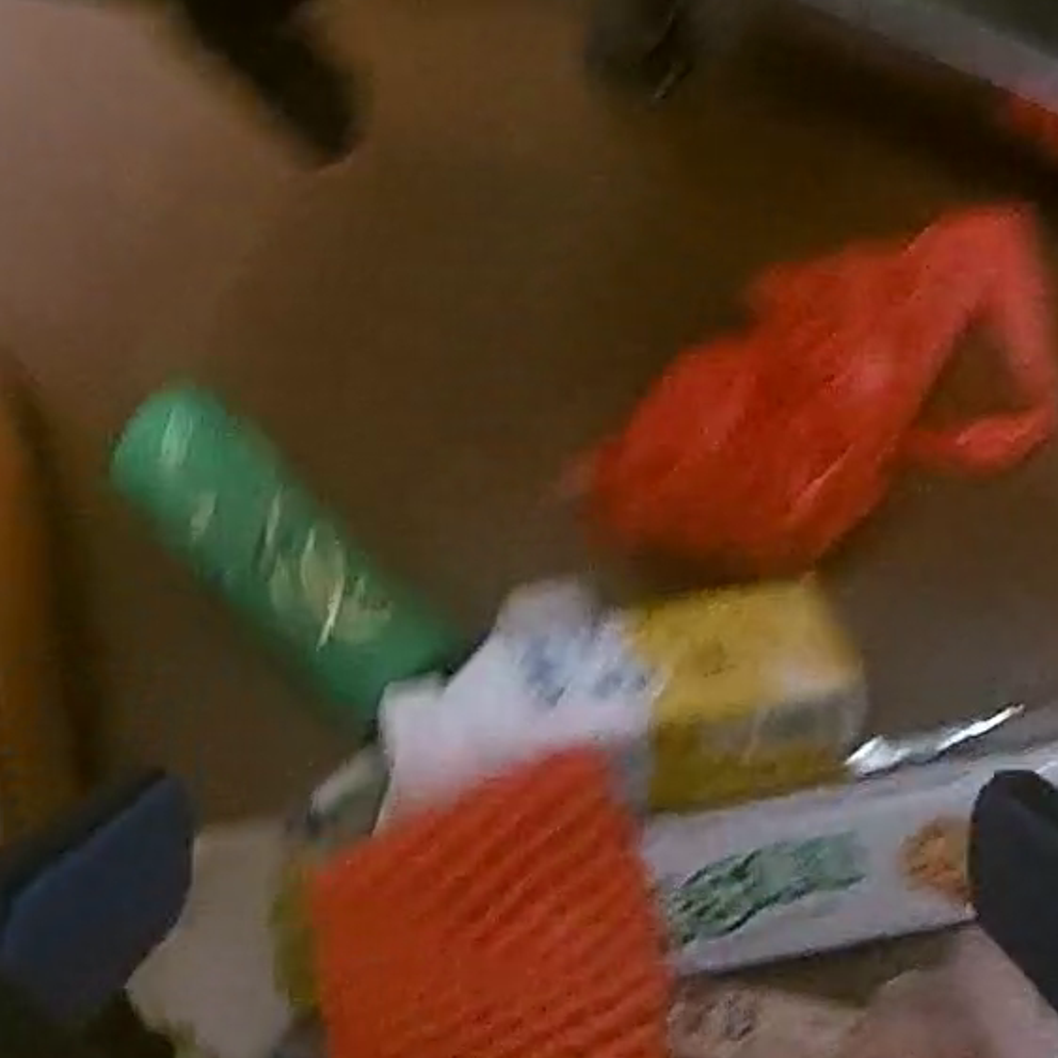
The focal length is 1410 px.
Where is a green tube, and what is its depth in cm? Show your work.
Location: (194, 467)
Opposite edges: (230, 603), (324, 510)
Apparent span = √((324 − 230)² + (603 − 510)²) = 132 px
Real span ≈ 4.5 cm
Distance from the camera = focal length × real span / apparent span = 1410 × 4.5 / 132 = 48.1 cm
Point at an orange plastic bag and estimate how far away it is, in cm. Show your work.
Location: (769, 443)
Opposite edges: (764, 273), (880, 499)
Apparent span = √((880 − 764)² + (499 − 273)²) = 254 px
Real span ≈ 8.5 cm
Distance from the camera = focal length × real span / apparent span = 1410 × 8.5 / 254 = 47.2 cm
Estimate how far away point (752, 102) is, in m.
0.532
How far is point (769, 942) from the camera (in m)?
0.370
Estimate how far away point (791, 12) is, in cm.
44.9
